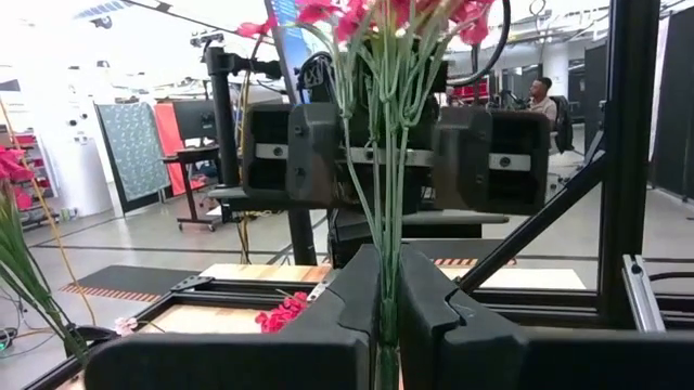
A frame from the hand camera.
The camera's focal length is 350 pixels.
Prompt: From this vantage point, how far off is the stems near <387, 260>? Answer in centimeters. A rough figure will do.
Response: Somewhere near 9 cm.

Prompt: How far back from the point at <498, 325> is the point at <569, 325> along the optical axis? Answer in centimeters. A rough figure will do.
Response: My estimate is 42 cm.

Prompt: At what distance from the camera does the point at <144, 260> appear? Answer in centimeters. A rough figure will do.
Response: The point at <144, 260> sits about 339 cm away.

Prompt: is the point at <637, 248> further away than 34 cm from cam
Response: yes

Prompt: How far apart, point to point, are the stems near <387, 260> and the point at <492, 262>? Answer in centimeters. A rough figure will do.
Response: It's about 43 cm.

